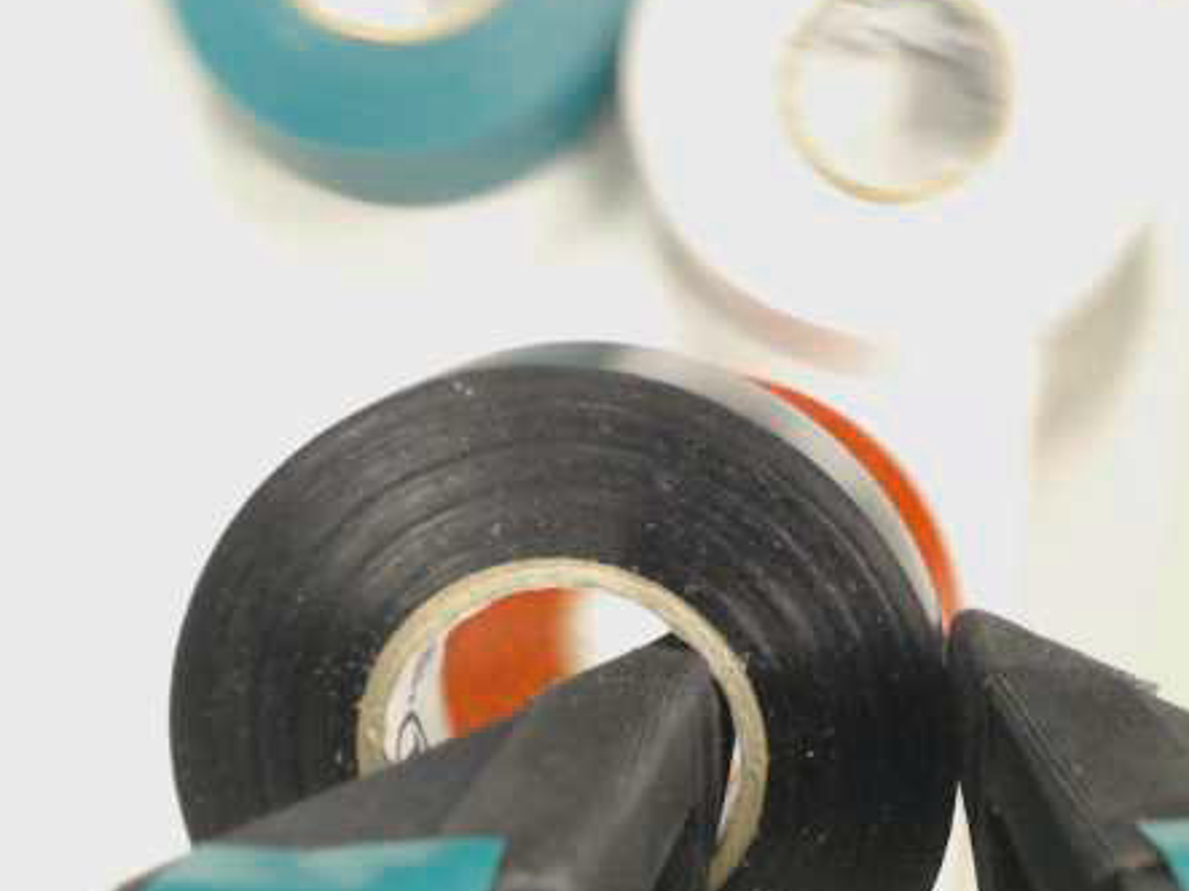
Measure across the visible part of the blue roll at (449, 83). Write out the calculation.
Actual span ≈ 5.6 cm
Opposite edges: (218, 83), (610, 83)
Span in pixels = 610 - 218 = 392 px
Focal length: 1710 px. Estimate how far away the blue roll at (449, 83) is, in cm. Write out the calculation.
Depth = focal length · actual span / span in pixels = 1710 · 5.6 / 392 = 24.4 cm
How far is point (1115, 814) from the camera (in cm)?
10.7
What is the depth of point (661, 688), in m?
0.137
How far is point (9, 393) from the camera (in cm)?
25.4
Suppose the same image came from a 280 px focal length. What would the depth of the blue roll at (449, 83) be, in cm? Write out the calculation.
Depth = focal length · actual span / span in pixels = 280 · 5.6 / 392 = 4.0 cm
